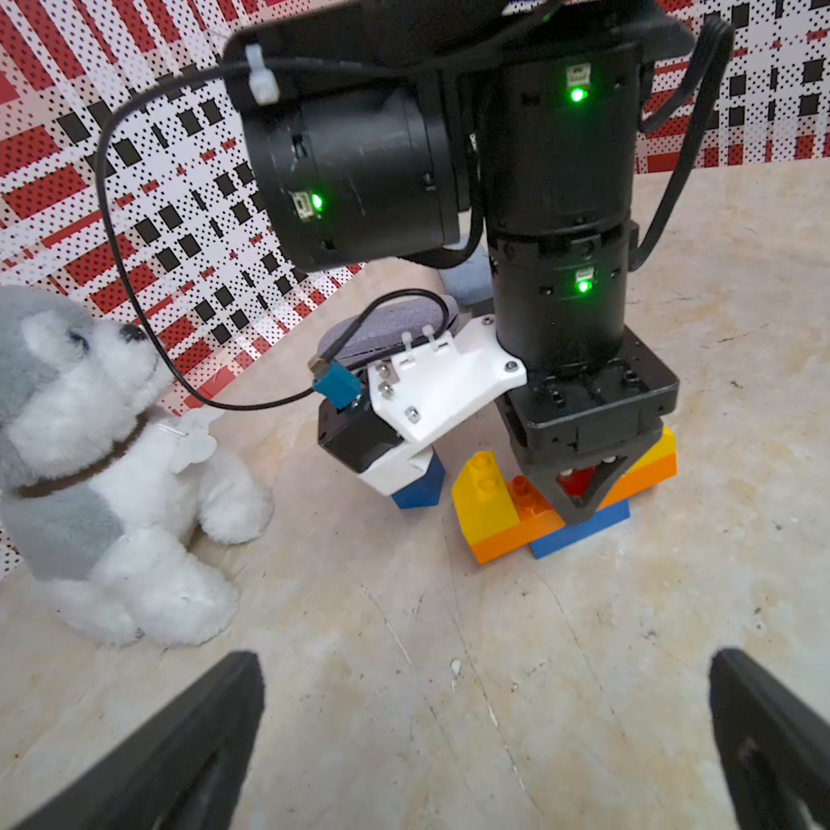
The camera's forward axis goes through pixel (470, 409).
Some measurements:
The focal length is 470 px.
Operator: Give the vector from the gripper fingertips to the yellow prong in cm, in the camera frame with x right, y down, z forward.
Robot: [0.0, -1.1, 15.8]
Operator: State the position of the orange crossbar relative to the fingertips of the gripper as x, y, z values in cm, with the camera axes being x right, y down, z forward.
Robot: [1.7, 1.0, 16.1]
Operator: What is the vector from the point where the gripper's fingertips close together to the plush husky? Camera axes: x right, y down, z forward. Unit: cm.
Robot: [-23.7, -3.2, 15.9]
